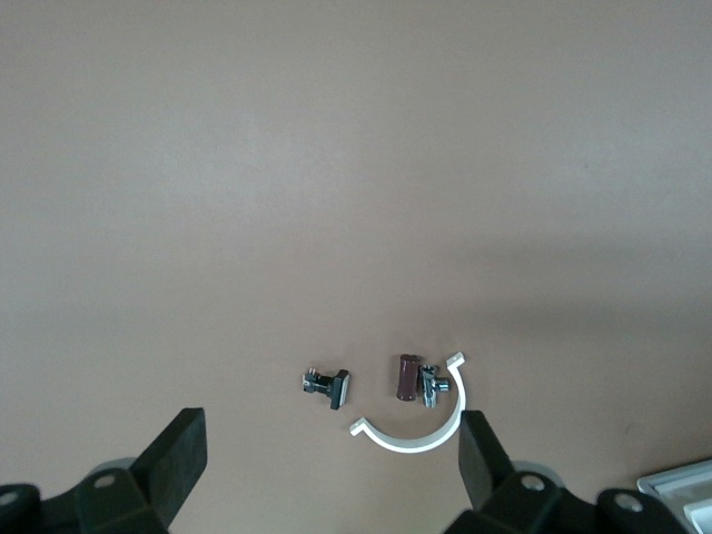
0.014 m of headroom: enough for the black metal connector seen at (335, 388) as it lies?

No

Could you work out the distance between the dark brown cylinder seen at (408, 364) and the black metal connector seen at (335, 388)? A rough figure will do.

0.11 m

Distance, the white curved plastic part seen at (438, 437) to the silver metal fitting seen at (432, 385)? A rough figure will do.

0.08 m

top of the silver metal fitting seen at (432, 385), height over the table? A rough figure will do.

0.02 m

